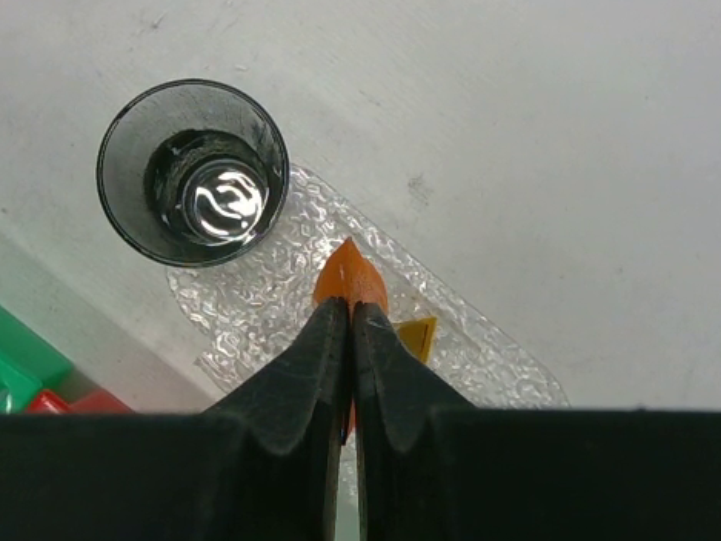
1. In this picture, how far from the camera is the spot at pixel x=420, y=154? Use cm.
~38.2 centimetres
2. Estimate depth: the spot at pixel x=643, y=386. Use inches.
~15.5 inches
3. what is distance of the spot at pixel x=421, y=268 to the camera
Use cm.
~38.0 centimetres
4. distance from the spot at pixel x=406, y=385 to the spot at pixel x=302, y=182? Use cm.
~29.4 centimetres
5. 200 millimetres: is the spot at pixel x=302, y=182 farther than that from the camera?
yes
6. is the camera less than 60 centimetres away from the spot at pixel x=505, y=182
yes
